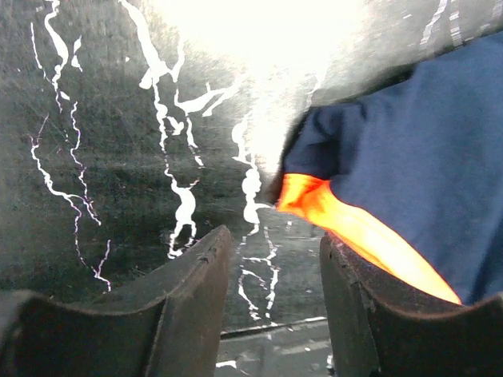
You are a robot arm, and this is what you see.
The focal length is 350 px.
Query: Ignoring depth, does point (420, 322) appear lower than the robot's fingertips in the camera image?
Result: Yes.
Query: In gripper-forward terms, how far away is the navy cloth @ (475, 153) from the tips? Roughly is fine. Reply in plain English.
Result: The forward offset of the navy cloth @ (475, 153) from the gripper's fingertips along the approach axis is 5 centimeters.
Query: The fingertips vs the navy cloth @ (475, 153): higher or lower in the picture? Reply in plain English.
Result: In the picture, the fingertips appear lower than the navy cloth @ (475, 153).
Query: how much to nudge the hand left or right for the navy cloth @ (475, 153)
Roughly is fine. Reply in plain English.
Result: The left/right gap between the gripper fingers and the navy cloth @ (475, 153) measures 11 centimeters right.
